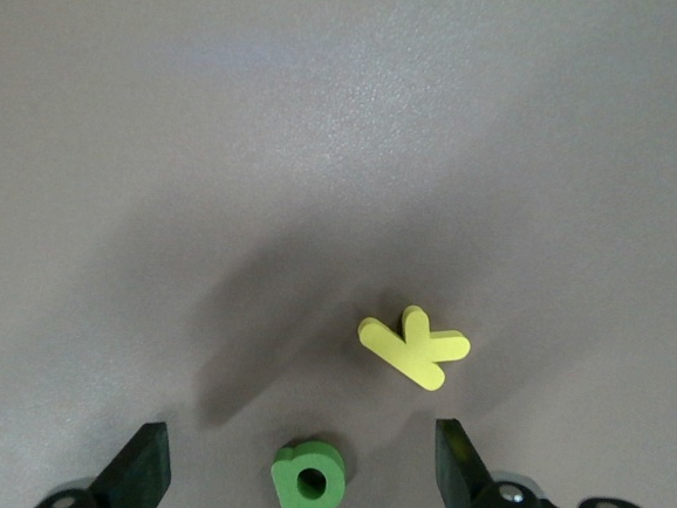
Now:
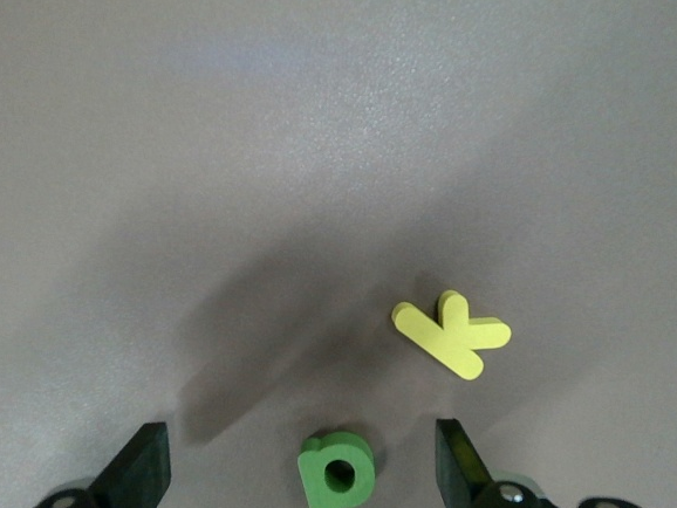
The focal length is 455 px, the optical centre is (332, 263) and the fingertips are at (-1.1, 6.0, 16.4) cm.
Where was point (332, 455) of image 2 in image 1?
[304, 464]
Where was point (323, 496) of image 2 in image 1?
[296, 503]
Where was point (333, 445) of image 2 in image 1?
[305, 454]
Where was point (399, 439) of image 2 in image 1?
[369, 447]
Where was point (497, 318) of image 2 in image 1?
[458, 331]
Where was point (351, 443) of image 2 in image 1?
[323, 451]
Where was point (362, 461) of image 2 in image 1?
[333, 469]
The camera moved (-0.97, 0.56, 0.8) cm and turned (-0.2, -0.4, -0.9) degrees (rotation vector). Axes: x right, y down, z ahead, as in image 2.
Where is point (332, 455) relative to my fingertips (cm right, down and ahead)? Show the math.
In image 1: (304, 464)
Lens distortion: small
Corrected for the turn = (304, 464) rotated by (0.2, 0.4, 0.9) degrees = (304, 462)
Parallax in x = 304 − 332 = -28 px
Pixels from centre = 304 − 332 = -28 px
Depth = (focal length × move right − pixels from centre × move ahead) / parallax = (455 × (-0.97) − (-28) × 0.8) / (-28) = (-441.35 − (-22.4)) / (-28) = -418.95 / (-28) = 15.0 cm
Right of the camera = (x − centre x) × depth / focal length = (332 − 332) × 15.0 / 455 = 0.0 cm
Down from the camera = (y − centre y) × depth / focal length = (455 − 263) × 15.0 / 455 = 6.3 cm
From the fingertips = (right, down, depth) − fingertips = (0.0, 6.3, 15.0) − (-1.1, 6.0, 16.4) = (1.1, 0.3, -1.4) cm
Is that point where the fingertips would close? yes
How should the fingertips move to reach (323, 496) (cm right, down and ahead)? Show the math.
In image 1: (296, 503)
Lens distortion: small
Corrected for the turn = (296, 503) rotated by (0.2, 0.4, 0.9) degrees = (296, 500)
Parallax in x = 296 − 323 = -27 px
Pixels from centre = 296 − 332 = -36 px
Depth = (focal length × move right − pixels from centre × move ahead) / parallax = (455 × (-0.97) − (-36) × 0.8) / (-27) = (-441.35 − (-28.8)) / (-27) = -412.55 / (-27) = 15.3 cm
Right of the camera = (x − centre x) × depth / focal length = (323 − 332) × 15.3 / 455 = -0.3 cm
Down from the camera = (y − centre y) × depth / focal length = (496 − 263) × 15.3 / 455 = 7.8 cm
From the fingertips = (right, down, depth) − fingertips = (-0.3, 7.8, 15.3) − (-1.1, 6.0, 16.4) = (0.8, 1.8, -1.1) cm
Is that point where the fingertips would close? no
